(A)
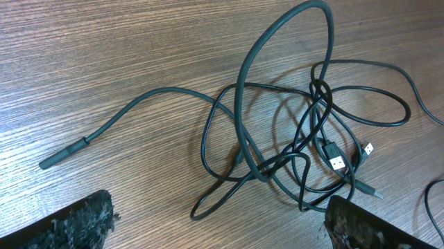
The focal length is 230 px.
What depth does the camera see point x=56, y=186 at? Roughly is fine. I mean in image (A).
17 cm
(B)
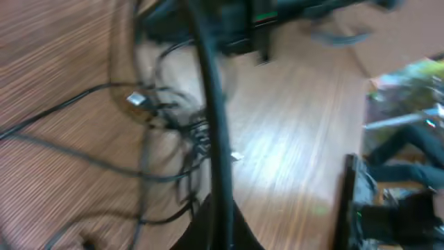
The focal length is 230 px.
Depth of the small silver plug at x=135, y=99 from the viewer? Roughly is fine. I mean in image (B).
24 cm
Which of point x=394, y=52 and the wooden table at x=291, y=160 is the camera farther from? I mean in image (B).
point x=394, y=52
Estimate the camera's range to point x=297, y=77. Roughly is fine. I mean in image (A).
24 cm
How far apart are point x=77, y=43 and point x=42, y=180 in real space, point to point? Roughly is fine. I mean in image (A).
11 cm
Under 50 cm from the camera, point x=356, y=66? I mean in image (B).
no
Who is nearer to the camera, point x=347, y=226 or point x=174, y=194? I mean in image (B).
point x=174, y=194
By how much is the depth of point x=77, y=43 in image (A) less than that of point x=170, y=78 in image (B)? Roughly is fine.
10 cm
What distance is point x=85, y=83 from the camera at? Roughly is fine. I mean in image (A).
17 cm
